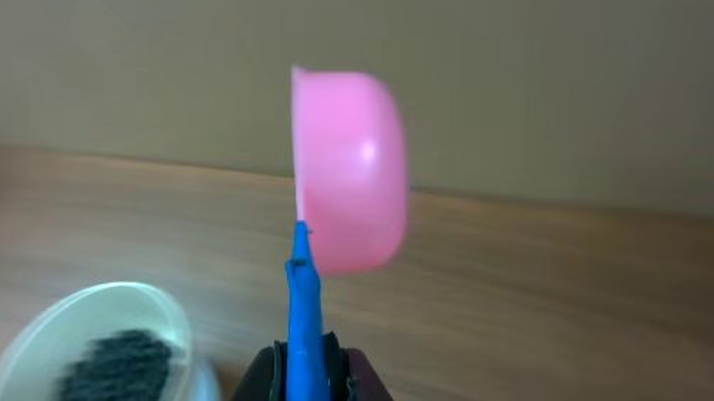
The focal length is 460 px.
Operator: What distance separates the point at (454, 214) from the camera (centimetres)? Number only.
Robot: 53
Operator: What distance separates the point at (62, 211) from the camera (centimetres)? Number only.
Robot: 63
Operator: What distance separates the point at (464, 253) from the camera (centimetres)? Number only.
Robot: 49
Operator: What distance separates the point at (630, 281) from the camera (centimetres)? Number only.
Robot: 45
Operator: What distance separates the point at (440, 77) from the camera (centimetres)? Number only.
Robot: 44
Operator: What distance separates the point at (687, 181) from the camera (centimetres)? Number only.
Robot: 45
